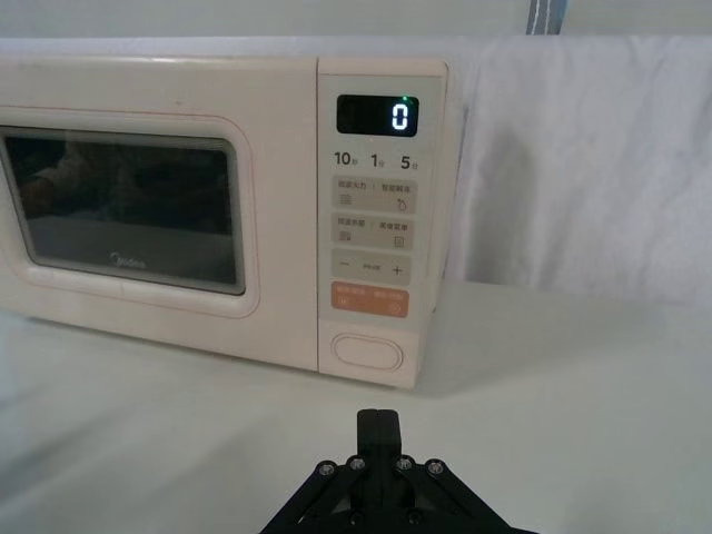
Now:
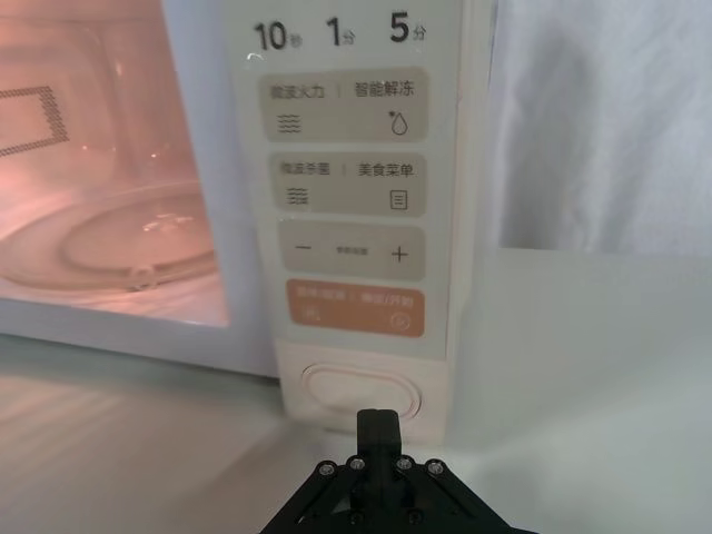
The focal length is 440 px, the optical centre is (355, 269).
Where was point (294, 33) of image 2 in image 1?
[354, 158]
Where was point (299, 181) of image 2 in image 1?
[347, 228]
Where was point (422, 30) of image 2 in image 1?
[416, 165]
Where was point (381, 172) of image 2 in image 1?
[391, 227]
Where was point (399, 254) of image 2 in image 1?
[397, 270]
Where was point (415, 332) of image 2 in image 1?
[402, 314]
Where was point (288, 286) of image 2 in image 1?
[332, 285]
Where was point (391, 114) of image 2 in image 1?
[398, 200]
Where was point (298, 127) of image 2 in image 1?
[350, 201]
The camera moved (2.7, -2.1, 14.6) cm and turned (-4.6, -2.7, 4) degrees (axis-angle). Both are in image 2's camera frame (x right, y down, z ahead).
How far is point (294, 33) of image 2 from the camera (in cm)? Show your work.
In image 1: (354, 158)
Lens distortion: small
With the camera's turn undone = (354, 158) rotated by (4.6, 2.7, -4) degrees = (366, 119)
Parallax in y = 119 − 33 = 86 px
Pixels from centre = 119 − 269 = -150 px
Depth = (focal length × move down − pixels from centre × move ahead) / parallax = (440 × (-2.1) − (-150) × 14.6) / 86 = (-924 − (-2190)) / 86 = 1266 / 86 = 14.7 cm
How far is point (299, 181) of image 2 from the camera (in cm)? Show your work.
In image 1: (347, 228)
Lens distortion: small
With the camera's turn undone = (347, 228) rotated by (4.6, 2.7, -4) degrees = (364, 192)
Parallax in x = 364 − 299 = 65 px
Pixels from centre = 364 − 355 = 9 px
Depth = (focal length × move right − pixels from centre × move ahead) / parallax = (440 × 2.7 − 9 × 14.6) / 65 = (1188 − 131.4) / 65 = 1056.6 / 65 = 16.3 cm
